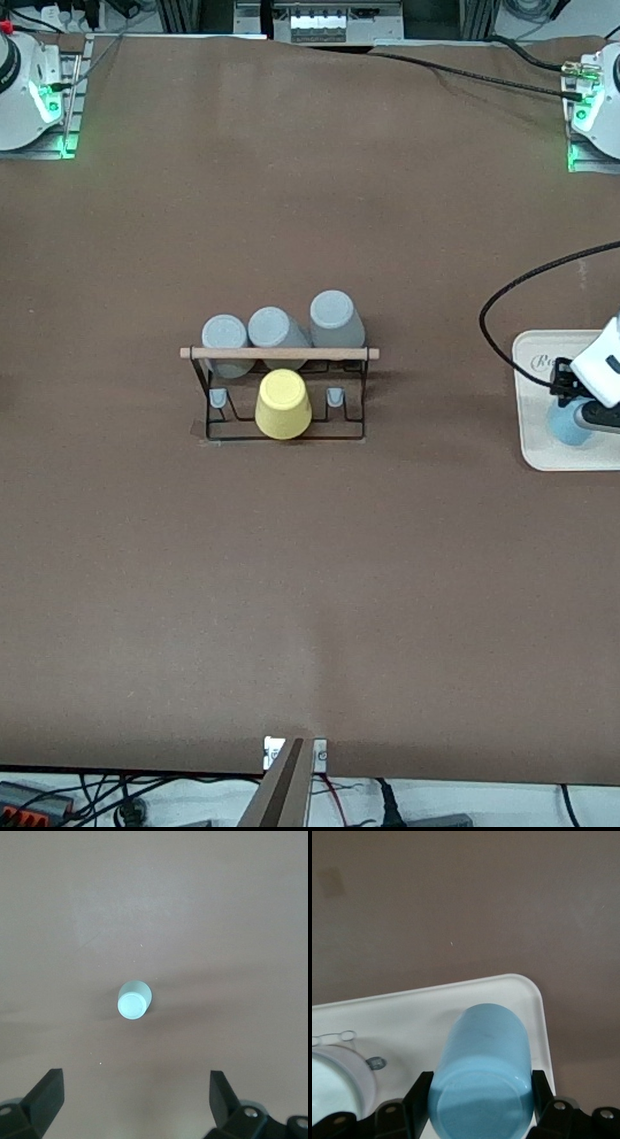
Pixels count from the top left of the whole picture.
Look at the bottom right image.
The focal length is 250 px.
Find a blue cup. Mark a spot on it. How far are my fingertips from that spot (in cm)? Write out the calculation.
Where the fingertips would meet: pixel (483, 1081), depth: about 16.4 cm
Blue cup: pixel (482, 1071), depth: about 12.3 cm
Forward = object depth - fingertip depth = 12.3 - 16.4 = -4.1 cm
Right of the fingertips: about 0.2 cm
Down from the fingertips: about -2.1 cm
Total distance = sqrt(forward^2 + right^2 + down^2) = sqrt((-4.1)^2 + 0.2^2 + (-2.1)^2) = 4.6 cm
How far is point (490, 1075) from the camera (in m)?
0.123
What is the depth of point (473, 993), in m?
0.280
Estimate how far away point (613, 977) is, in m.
0.281
